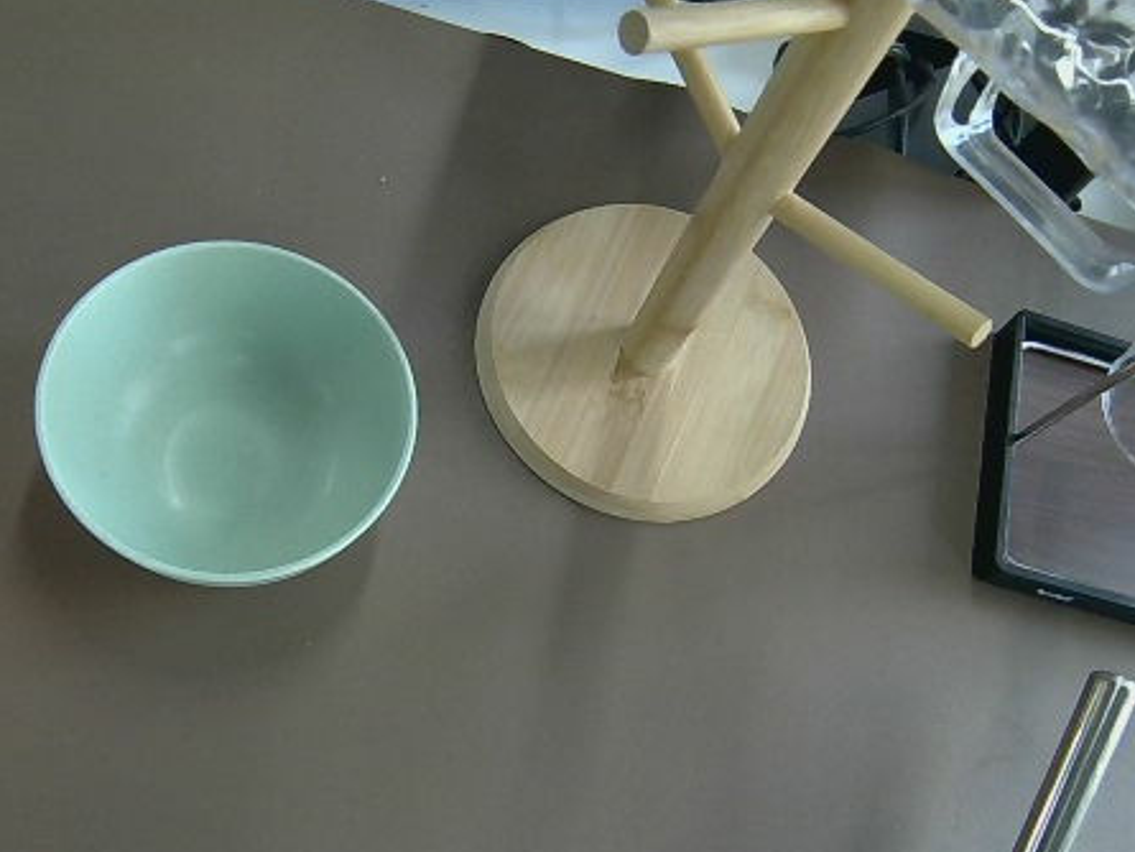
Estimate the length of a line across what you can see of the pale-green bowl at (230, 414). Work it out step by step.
Physical span ~ 13.4 cm
Edge pixels: (34, 413), (417, 413)
Span in pixels = 417 - 34 = 383 px
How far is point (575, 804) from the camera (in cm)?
45.6
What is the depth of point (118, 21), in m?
0.533
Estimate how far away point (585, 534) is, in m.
0.493
